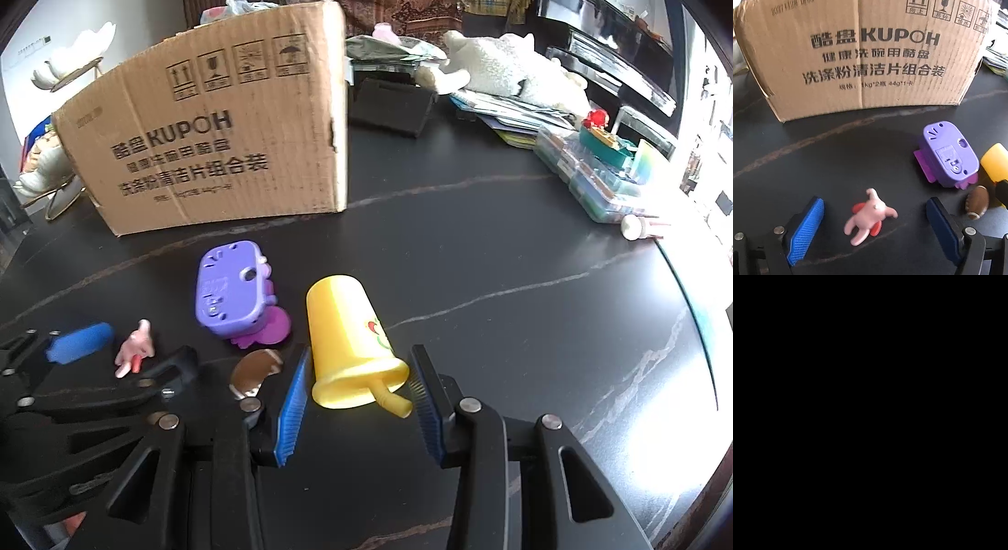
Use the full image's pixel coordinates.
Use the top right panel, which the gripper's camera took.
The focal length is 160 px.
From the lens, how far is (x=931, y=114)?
0.577 feet

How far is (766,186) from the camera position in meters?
0.126

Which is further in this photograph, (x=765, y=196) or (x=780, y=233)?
(x=765, y=196)

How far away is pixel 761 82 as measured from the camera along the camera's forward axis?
0.385 ft

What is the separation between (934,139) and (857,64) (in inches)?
3.64

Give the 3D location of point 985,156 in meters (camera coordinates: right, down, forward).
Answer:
(0.114, 0.015, 0.122)

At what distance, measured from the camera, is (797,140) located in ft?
0.517

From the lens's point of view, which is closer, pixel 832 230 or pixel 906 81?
pixel 832 230

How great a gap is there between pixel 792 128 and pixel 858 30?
12.8 centimetres

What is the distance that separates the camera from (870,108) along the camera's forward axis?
181 millimetres

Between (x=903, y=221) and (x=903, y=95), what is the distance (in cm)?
12.6

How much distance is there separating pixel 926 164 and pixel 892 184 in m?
0.034

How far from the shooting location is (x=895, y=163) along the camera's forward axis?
139 millimetres

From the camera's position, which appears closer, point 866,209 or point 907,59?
point 866,209

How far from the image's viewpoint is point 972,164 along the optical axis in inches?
4.19

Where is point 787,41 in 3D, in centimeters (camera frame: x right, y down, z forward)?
(-6.6, -7.9, 9.4)

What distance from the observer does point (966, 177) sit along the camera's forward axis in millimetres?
102
